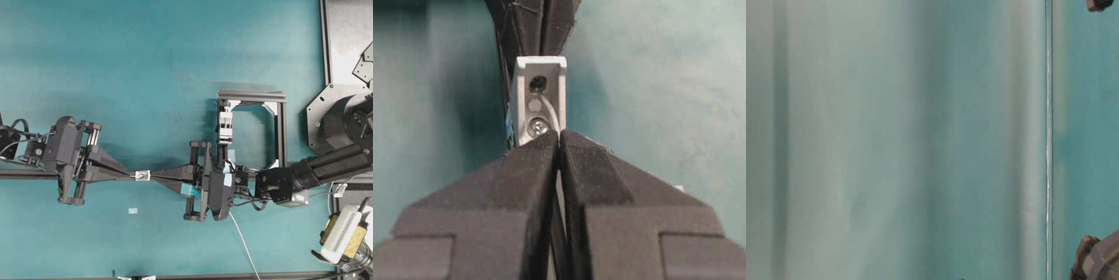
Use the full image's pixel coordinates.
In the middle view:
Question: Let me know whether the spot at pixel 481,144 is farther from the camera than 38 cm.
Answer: No

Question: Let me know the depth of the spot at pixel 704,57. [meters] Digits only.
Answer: 0.301

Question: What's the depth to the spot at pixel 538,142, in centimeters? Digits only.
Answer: 11.9

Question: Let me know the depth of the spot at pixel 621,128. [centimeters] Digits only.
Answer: 25.5

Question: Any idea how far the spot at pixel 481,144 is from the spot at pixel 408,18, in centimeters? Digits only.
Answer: 9.9

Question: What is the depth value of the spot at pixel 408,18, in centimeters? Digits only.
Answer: 27.8

